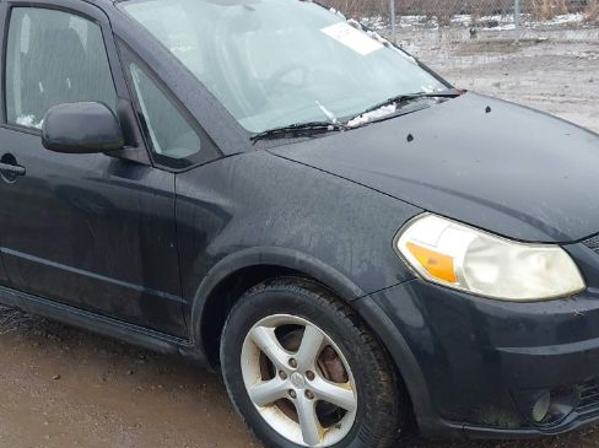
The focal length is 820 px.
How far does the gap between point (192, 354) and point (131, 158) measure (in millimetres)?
819

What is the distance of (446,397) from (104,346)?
2.19m

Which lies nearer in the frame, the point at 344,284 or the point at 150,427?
the point at 344,284

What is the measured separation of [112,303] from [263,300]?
2.91 ft

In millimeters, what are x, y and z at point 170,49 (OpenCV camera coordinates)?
(-526, -705, 3355)

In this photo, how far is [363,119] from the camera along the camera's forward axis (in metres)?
3.37

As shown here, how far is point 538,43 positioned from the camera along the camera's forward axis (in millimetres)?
14512

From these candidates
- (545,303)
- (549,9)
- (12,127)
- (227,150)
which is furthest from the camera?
(549,9)

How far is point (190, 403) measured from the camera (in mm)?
3629

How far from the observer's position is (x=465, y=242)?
2.63 meters

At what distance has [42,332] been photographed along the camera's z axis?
14.9 feet

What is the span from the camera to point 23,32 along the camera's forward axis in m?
3.75

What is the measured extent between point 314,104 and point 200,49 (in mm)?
528

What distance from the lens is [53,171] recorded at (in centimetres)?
351

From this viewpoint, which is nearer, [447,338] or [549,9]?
[447,338]

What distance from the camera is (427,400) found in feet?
8.81

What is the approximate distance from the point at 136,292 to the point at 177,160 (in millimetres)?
605

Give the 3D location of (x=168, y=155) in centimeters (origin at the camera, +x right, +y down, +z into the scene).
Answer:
(-51, -27, 321)

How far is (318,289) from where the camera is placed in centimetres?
285

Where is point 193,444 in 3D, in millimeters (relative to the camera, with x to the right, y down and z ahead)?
(-433, 900, 3301)

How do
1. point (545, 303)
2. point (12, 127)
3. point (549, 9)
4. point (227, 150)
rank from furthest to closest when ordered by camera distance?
point (549, 9) > point (12, 127) > point (227, 150) > point (545, 303)

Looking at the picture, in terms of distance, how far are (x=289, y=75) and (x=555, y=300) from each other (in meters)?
1.56

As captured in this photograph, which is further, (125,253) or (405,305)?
(125,253)
